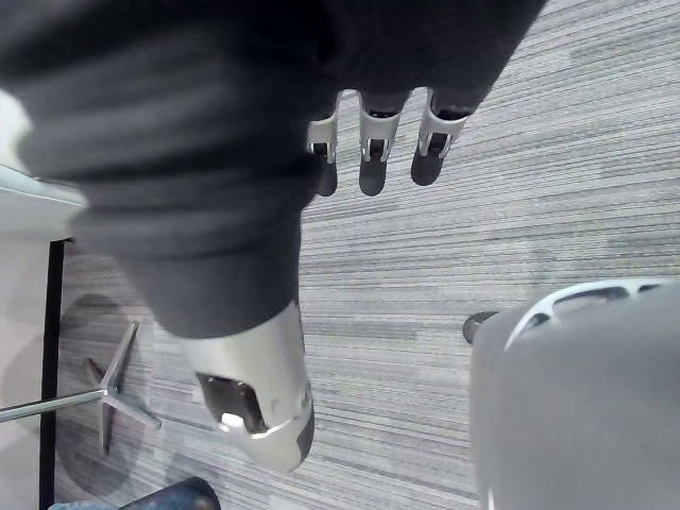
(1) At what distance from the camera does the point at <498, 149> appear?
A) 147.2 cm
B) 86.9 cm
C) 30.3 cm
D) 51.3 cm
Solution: D
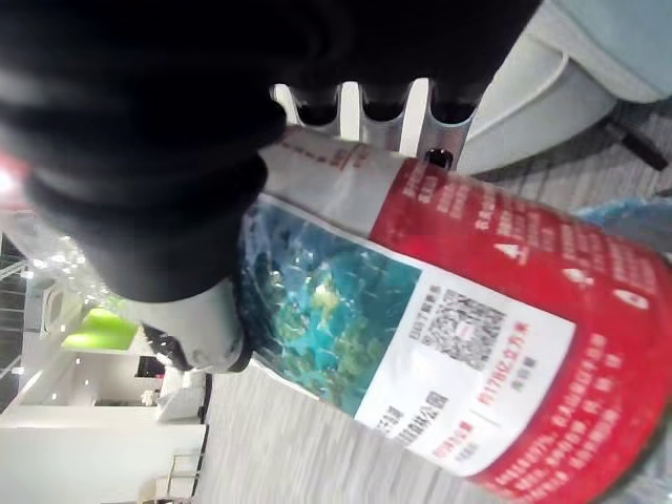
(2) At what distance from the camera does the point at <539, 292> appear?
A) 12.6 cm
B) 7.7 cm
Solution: B
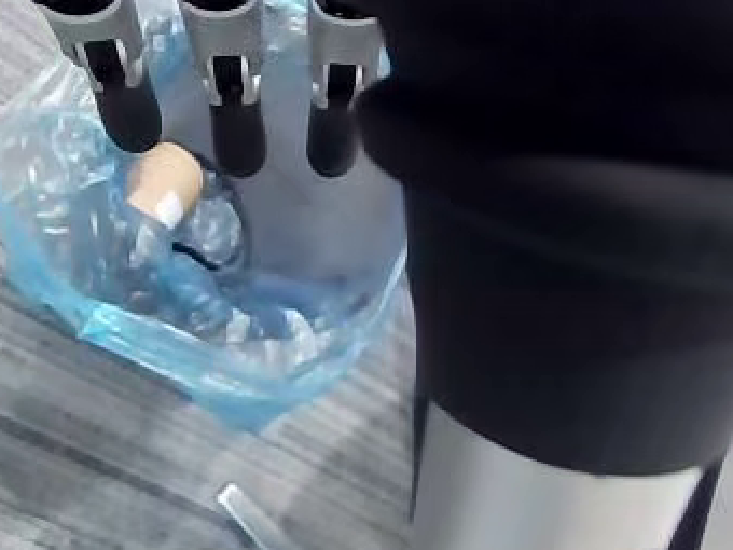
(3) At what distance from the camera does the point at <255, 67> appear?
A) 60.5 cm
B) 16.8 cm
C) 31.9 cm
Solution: B
